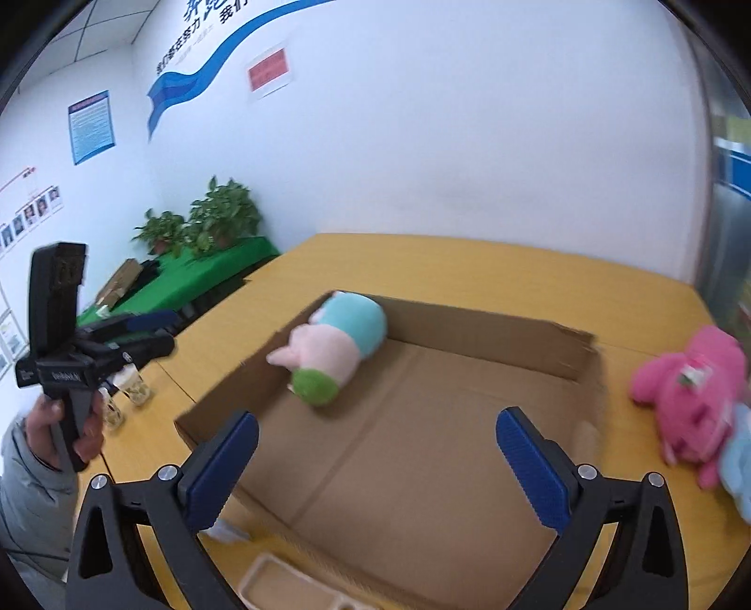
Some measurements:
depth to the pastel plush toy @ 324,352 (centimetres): 39
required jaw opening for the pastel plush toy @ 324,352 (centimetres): 10
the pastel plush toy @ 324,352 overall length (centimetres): 18
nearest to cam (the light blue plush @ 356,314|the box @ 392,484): box
